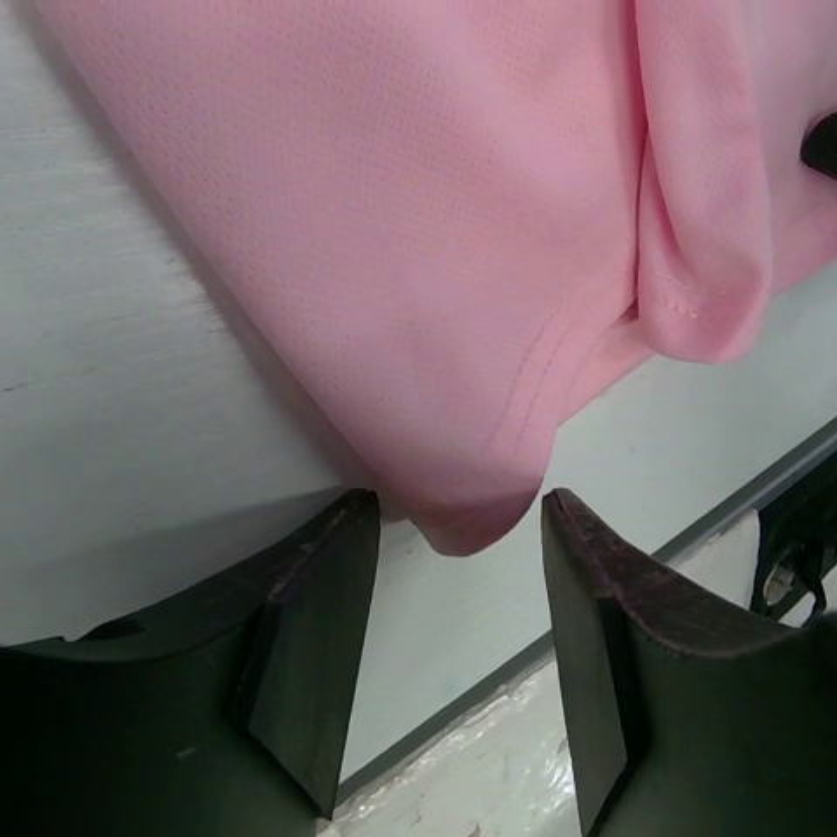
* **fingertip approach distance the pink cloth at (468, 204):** 1.5 inches
